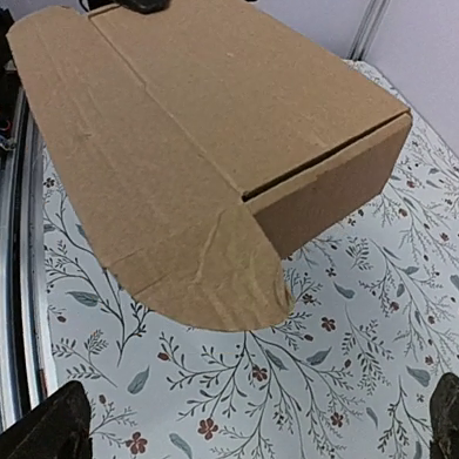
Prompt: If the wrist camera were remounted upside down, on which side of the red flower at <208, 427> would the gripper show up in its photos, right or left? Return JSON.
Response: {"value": "left"}

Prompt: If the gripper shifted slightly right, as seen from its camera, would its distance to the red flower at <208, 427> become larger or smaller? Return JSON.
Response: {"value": "larger"}

